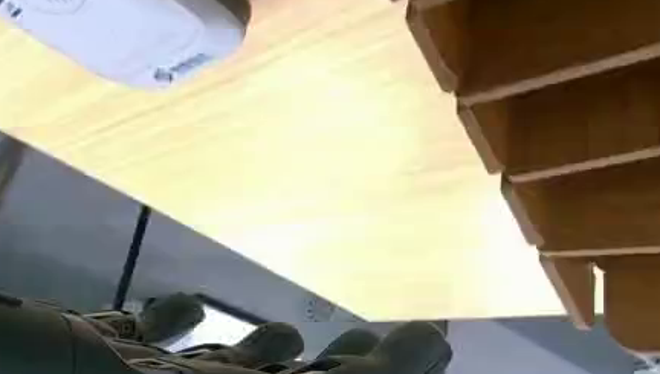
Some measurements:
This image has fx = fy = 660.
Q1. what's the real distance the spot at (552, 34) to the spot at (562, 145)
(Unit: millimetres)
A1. 28

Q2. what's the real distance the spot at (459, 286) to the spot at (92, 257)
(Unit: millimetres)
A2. 3188

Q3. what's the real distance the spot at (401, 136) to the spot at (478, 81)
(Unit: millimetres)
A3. 223

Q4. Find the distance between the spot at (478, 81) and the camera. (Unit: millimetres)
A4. 152

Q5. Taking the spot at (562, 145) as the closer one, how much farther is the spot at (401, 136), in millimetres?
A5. 216

